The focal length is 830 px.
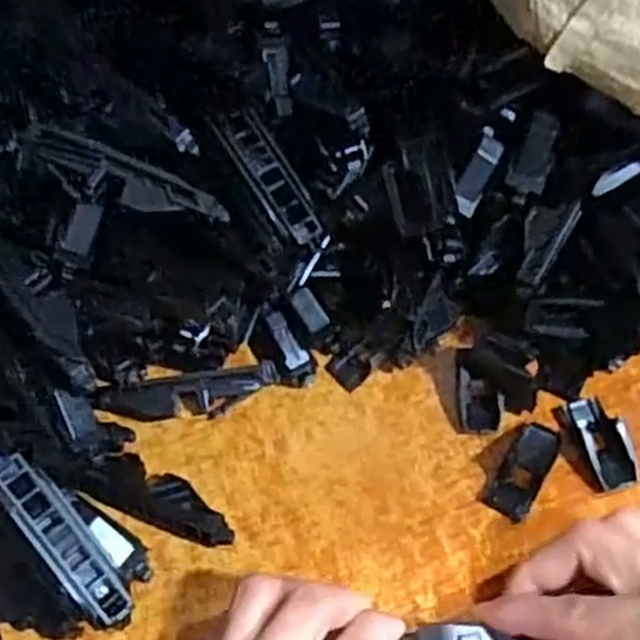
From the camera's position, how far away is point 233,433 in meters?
0.365

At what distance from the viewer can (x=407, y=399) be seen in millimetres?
367

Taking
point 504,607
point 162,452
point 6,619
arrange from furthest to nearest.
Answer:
point 162,452, point 6,619, point 504,607

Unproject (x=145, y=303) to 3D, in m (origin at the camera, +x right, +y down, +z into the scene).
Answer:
(-0.072, -0.007, 0.341)

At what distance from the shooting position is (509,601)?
0.961 ft

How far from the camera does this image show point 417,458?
0.353 metres

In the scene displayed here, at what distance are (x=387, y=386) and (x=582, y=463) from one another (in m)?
0.088

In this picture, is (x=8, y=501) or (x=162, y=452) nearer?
(x=8, y=501)

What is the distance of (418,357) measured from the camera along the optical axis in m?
0.375

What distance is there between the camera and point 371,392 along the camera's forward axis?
0.370 meters

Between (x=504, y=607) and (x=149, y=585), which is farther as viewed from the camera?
(x=149, y=585)

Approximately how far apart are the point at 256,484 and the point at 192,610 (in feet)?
0.187

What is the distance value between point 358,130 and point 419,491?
15.1 centimetres

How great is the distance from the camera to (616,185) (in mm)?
338

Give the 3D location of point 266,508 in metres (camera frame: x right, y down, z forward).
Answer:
(-0.023, 0.079, 0.346)

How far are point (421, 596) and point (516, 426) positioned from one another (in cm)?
8.4

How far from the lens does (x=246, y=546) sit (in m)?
0.337

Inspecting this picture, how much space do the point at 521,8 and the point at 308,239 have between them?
0.396 feet

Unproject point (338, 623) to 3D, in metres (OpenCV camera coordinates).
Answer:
(0.006, 0.104, 0.283)

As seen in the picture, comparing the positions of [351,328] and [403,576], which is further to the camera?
[351,328]

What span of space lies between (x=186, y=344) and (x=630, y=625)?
0.654 ft

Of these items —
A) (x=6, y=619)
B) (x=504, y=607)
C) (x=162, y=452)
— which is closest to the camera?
(x=504, y=607)

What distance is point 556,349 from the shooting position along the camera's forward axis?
356 mm
